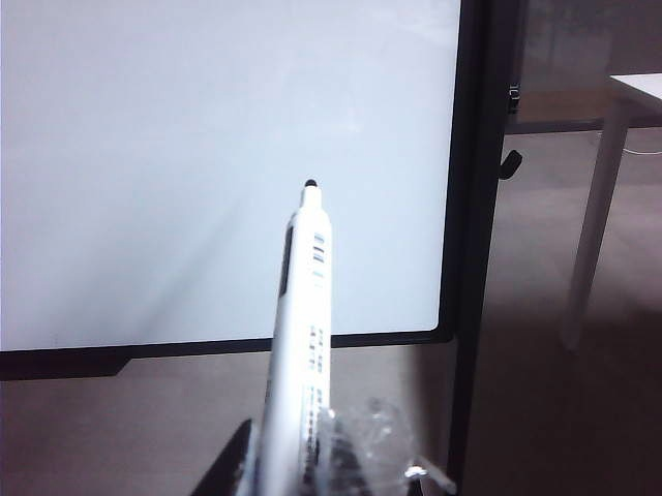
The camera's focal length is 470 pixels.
How far do you reckon the pen at pixel column 302, row 342 is from the spot at column 49, row 431 in m? Just about 1.50 metres.
How far do you reckon the spot at column 31, row 296 is from the spot at column 547, row 239 in m? Just about 1.85 metres.
How far do you reckon the spot at column 597, row 160 is from the spot at column 594, row 93 in m? Just about 2.12 metres.
How far do you reckon the spot at column 480, row 473 is from the spot at column 17, row 402 in m? Just about 1.32 metres.
From this vantage point, how far off is the spot at column 31, row 296 in m? Roughly 0.45 metres from the viewpoint.
What is the depth value of the spot at column 49, row 431 in m? Close to 1.30 metres.
What's the range from the camera to the pen at pixel column 302, row 342 in m? 0.11 metres from the camera.
